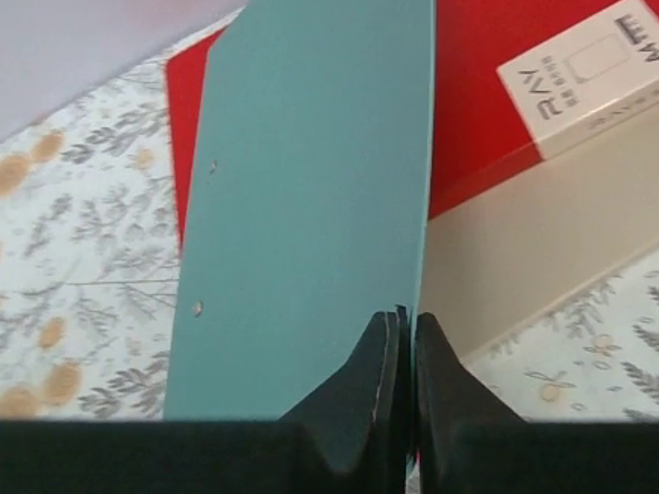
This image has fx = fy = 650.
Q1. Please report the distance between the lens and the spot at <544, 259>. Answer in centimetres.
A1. 30.8cm

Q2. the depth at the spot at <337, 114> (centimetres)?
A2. 18.5cm

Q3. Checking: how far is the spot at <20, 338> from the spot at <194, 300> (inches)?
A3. 9.7in

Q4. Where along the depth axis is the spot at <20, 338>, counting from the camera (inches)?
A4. 18.4in

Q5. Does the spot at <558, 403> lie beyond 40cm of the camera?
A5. no

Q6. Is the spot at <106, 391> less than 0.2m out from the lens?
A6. no

